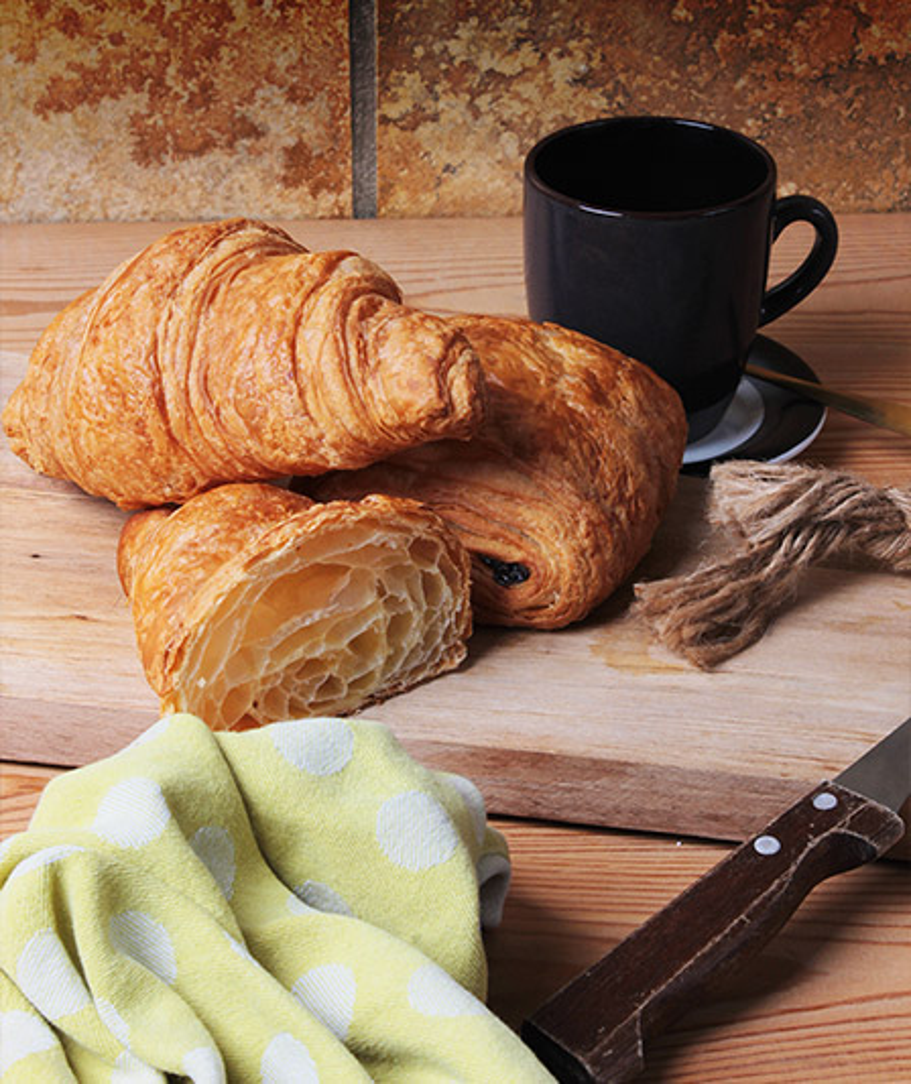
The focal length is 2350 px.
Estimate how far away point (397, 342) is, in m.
0.658
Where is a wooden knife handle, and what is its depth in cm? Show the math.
Position in the image: (702, 934)
Opposite edges: (548, 1064), (869, 800)
Size in the image = sqrt((869 - 548)^2 + (1064 - 800)^2) = 416 px
Physical size ≈ 10.2 cm
Distance from the camera = focal length * physical size / size in the image = 2350 * 10.2 / 416 = 57.6 cm
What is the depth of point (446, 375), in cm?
65.0
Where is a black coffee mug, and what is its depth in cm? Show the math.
Position in the image: (663, 247)
Opposite edges: (533, 149), (769, 320)
Size in the image = sqrt((769 - 533)^2 + (320 - 149)^2) = 291 px
Physical size ≈ 9.2 cm
Distance from the camera = focal length * physical size / size in the image = 2350 * 9.2 / 291 = 74.3 cm
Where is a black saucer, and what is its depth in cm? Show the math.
Position in the image: (761, 415)
Opposite edges: (706, 472), (808, 367)
Size in the image = sqrt((808 - 706)^2 + (472 - 367)^2) = 146 px
Physical size ≈ 4.9 cm
Distance from the camera = focal length * physical size / size in the image = 2350 * 4.9 / 146 = 78.9 cm
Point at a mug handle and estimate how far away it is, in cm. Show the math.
Position in the image: (810, 263)
Opposite edges: (777, 318), (816, 200)
Size in the image = sqrt((816 - 777)^2 + (318 - 200)^2) = 124 px
Physical size ≈ 4.2 cm
Distance from the camera = focal length * physical size / size in the image = 2350 * 4.2 / 124 = 79.6 cm
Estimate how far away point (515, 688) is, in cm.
66.9
